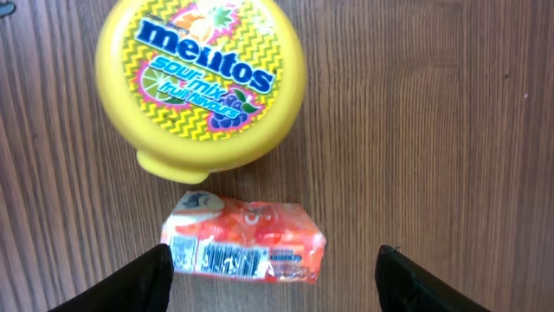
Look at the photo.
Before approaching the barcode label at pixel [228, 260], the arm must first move 2 cm to the left and 2 cm down.
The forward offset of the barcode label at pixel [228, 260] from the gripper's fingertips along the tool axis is 2 cm.
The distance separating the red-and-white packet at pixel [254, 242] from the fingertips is 3 cm.
